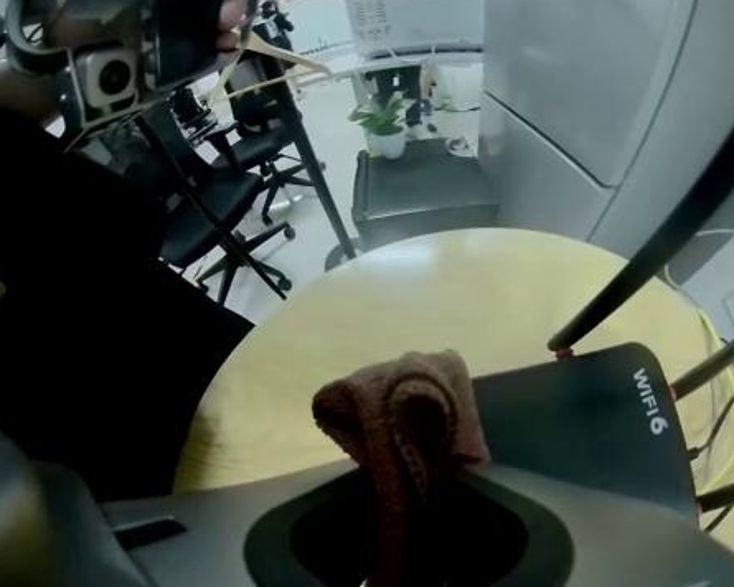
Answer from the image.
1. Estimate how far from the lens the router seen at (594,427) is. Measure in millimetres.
Roughly 85 mm
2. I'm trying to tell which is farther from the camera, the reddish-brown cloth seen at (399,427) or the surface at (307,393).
The surface at (307,393)
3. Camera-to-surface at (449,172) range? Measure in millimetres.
Roughly 685 mm
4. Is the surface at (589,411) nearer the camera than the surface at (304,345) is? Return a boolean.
True
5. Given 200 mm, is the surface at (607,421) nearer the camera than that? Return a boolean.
True
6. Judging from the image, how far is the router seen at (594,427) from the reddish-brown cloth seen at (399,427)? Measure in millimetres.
Roughly 111 mm
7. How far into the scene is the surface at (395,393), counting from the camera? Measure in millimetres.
Roughly 84 mm
